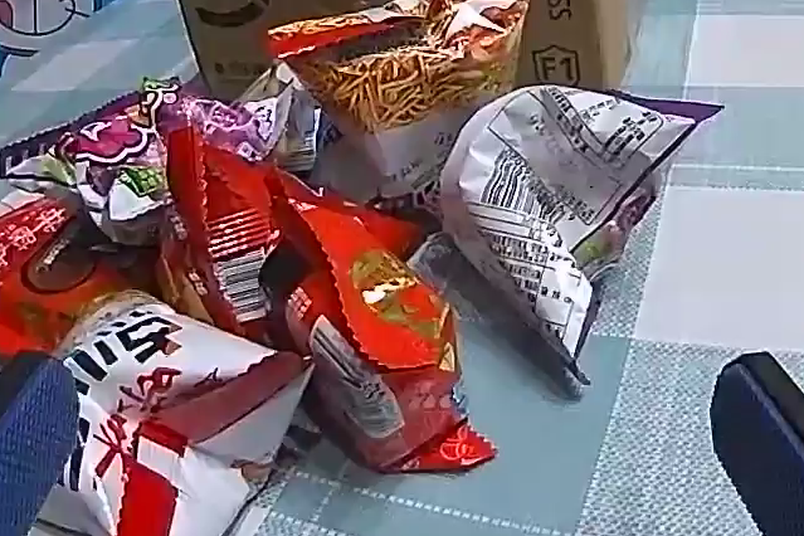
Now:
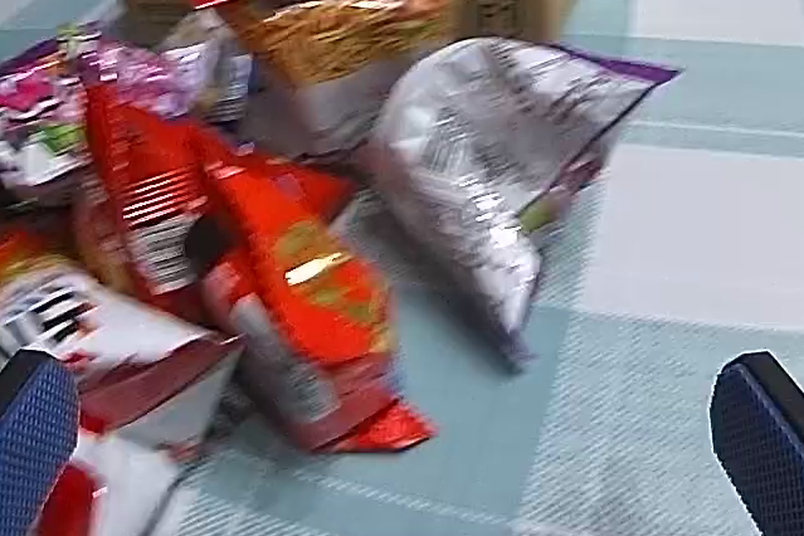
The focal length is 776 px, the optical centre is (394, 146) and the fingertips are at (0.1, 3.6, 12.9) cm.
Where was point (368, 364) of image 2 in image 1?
[433, 382]
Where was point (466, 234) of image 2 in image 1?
[525, 266]
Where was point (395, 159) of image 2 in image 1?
[460, 199]
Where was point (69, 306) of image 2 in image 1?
[152, 330]
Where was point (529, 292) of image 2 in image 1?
[584, 320]
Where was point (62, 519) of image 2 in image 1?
[139, 526]
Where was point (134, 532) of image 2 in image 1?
out of view
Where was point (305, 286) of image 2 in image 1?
[374, 306]
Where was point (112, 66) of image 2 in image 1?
[191, 116]
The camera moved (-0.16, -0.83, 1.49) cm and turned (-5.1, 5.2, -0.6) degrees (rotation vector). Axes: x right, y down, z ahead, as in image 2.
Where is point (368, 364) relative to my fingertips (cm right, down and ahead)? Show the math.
Same point in image 1: (433, 382)
Lens distortion: small
With the camera's turn undone = (433, 382) rotated by (5.1, -5.2, 0.6) degrees = (360, 308)
Parallax in y = 308 - 364 = -56 px
Pixels from centre = 308 - 146 = 162 px
Depth = (focal length * move down - pixels from centre * move ahead) / parallax = (776 * (-0.83) - 162 * 1.49) / (-56) = (-644.08 - 241.38) / (-56) = -885.46 / (-56) = 15.8 cm
Right of the camera ~ -0.6 cm
Down from the camera ~ 4.6 cm
From the fingertips = (right, down, depth) - fingertips = (-0.6, 4.6, 15.8) - (0.1, 3.6, 12.9) = (-0.7, 1.0, 2.9) cm
Is that point where the fingertips would close? no
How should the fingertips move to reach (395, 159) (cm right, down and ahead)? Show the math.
Same point in image 1: (460, 199)
Lens distortion: small
With the camera's turn undone = (460, 199) rotated by (5.1, -5.2, 0.6) degrees = (389, 130)
Parallax in y = 130 - 159 = -29 px
Pixels from centre = 130 - 146 = -16 px
Depth = (focal length * move down - pixels from centre * move ahead) / parallax = (776 * (-0.83) - (-16) * 1.49) / (-29) = (-644.08 - (-23.84)) / (-29) = -620.24 / (-29) = 21.4 cm
Right of the camera = (x - centre x) * depth / focal length = (395 - 394) * 21.4 / 776 = 0.0 cm
Down from the camera = (y - centre y) * depth / focal length = (159 - 146) * 21.4 / 776 = 0.4 cm
From the fingertips = (right, down, depth) - fingertips = (0.0, 0.4, 21.4) - (0.1, 3.6, 12.9) = (-0.1, -3.2, 8.5) cm
Is that point where the fingertips would close? no
